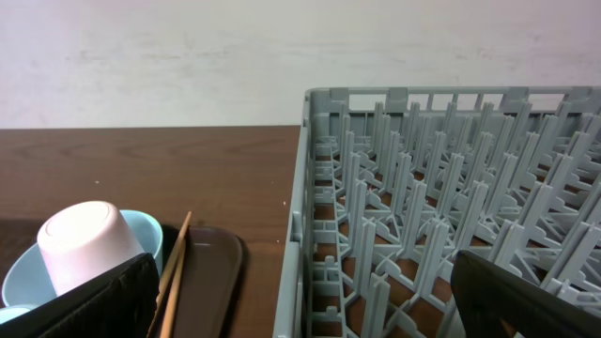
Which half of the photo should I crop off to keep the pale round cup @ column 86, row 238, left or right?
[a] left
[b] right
[b]
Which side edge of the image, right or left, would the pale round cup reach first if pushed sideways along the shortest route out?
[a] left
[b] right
[a]
